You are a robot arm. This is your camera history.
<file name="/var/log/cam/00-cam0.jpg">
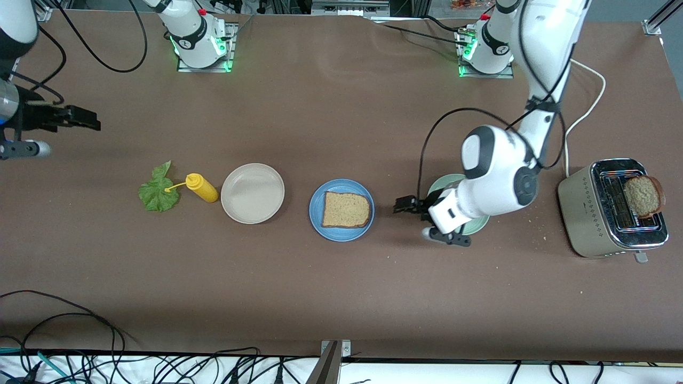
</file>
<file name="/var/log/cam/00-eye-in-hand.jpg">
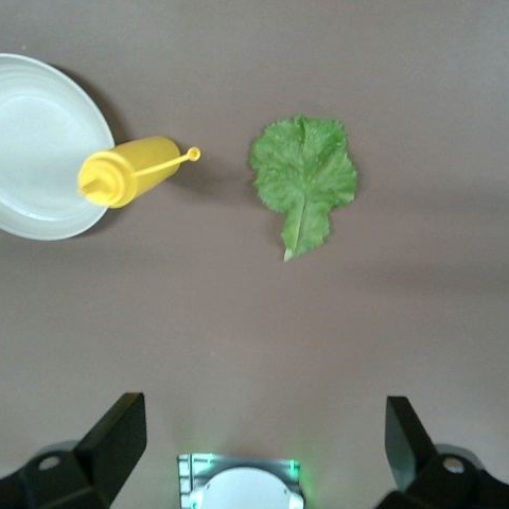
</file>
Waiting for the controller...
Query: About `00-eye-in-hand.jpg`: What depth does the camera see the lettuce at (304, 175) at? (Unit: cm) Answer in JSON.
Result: {"result_cm": 45.8}
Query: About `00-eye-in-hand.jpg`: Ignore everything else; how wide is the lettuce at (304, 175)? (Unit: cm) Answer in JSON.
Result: {"result_cm": 11.0}
